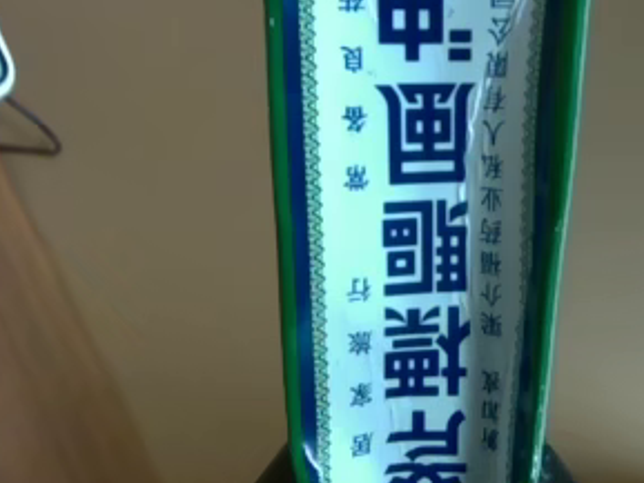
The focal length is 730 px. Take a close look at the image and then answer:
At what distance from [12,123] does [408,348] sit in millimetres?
715

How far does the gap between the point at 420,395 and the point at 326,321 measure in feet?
0.04

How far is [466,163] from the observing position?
0.216 feet

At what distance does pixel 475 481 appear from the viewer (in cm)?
7.5

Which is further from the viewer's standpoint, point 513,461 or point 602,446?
point 602,446

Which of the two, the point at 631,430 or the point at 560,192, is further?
the point at 631,430

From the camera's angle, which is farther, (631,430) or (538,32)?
(631,430)

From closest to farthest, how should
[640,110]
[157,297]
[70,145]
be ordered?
[640,110]
[70,145]
[157,297]

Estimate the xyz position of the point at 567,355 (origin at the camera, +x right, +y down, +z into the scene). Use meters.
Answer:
(0.270, 0.125, 0.770)

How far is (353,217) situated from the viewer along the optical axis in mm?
68

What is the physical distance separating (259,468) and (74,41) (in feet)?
1.75

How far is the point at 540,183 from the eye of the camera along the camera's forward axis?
0.07m

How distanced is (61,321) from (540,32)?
77.3 cm

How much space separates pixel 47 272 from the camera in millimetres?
769

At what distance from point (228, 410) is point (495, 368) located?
824mm

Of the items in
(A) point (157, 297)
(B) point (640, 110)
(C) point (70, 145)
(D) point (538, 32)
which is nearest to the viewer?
(D) point (538, 32)

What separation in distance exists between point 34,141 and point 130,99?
10.5 centimetres

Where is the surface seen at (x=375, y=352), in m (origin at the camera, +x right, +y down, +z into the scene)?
(0.006, 0.011, 0.072)

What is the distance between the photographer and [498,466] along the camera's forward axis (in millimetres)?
74

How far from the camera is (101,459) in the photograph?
2.629ft

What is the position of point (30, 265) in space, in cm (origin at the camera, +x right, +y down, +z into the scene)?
(-27.7, 2.2, 74.3)

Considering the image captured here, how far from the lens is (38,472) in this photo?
70.3 cm

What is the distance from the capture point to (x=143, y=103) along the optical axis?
2.264 feet
